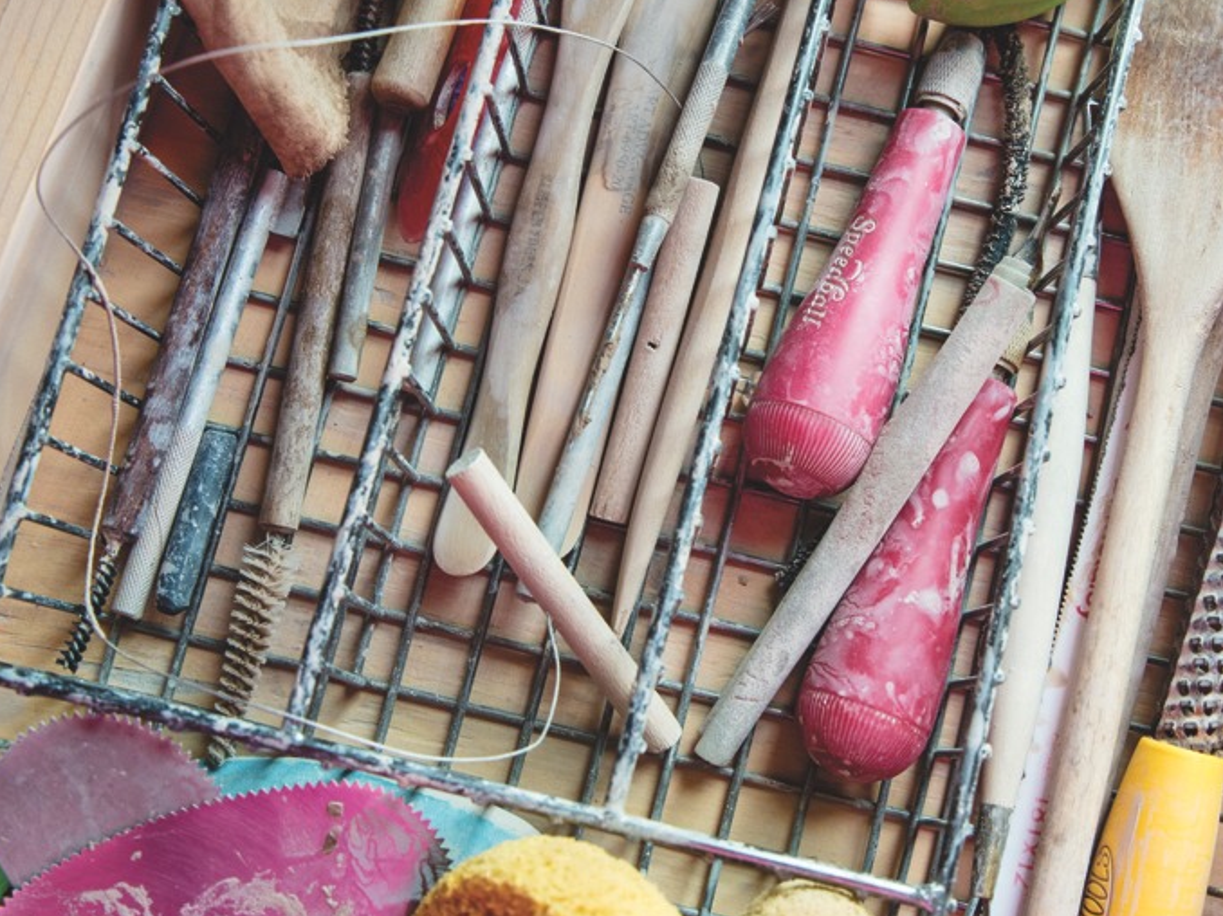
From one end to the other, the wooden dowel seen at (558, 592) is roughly 80 mm.
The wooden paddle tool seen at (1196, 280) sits 469 mm from the camera.
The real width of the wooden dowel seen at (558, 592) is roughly 10 mm.
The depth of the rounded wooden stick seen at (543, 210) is 466 mm.
